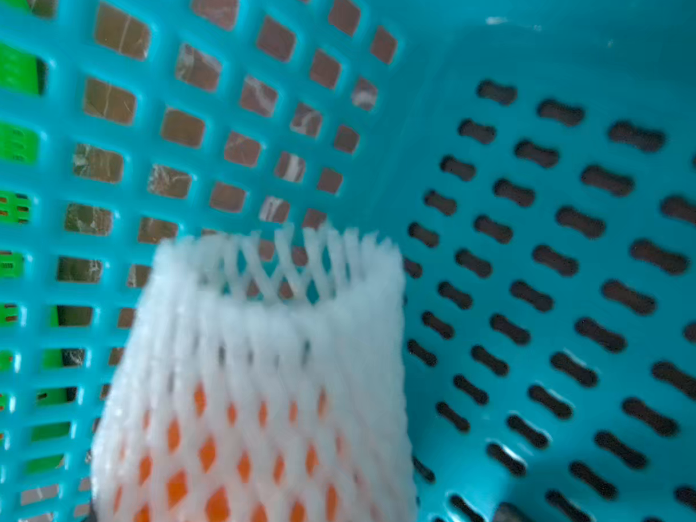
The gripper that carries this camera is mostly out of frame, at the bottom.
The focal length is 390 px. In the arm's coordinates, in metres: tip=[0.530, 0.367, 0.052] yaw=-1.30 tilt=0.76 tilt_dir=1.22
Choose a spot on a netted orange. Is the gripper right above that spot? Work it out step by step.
Netted orange: at (230, 487)
Going straight down, the gripper lands at: (305, 517)
Offset right in the picture ≈ 0.007 m, ignoring height (the point only appears left of the landing spot because of the viewpoint)
Offset up in the picture ≈ 0.021 m
Picture right, in the arm's axes = (cos(yaw), sin(yaw)) = (cos(-1.30), sin(-1.30)) = (0.267, -0.964)
Picture up, in the arm's axes = (-sin(yaw), cos(yaw)) = (0.964, 0.267)
Move = offset right · picture right + offset up · picture up = 0.007 · (0.267, -0.964) + 0.021 · (0.964, 0.267) = (0.022, -0.001) m
New position = tip + move = (0.530, 0.367) + (0.022, -0.001) = (0.552, 0.366) m
Length of the move = √(0.022² + (-0.001)²) = 0.022 m
Lined up (within 0.02 m)? 0.022 ≥ 0.02, so no
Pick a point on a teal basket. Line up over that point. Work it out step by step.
Teal basket: at (628, 220)
Going straight down, the gripper lands at: (305, 517)
Offset right in the picture ≈ 0.060 m
Offset up in the picture ≈ 0.066 m
Picture right, in the arm's axes = (cos(yaw), sin(yaw)) = (cos(-1.30), sin(-1.30)) = (0.267, -0.964)
Picture up, in the arm's axes = (-sin(yaw), cos(yaw)) = (0.964, 0.267)
Move = offset right · picture right + offset up · picture up = 0.060 · (0.267, -0.964) + 0.066 · (0.964, 0.267) = (0.080, -0.040) m
New position = tip + move = (0.530, 0.367) + (0.080, -0.040) = (0.610, 0.327) m
Length of the move = √(0.080² + (-0.040)²) = 0.089 m
Lined up before the move (within 0.02 m)? 0.089 ≥ 0.02, so no
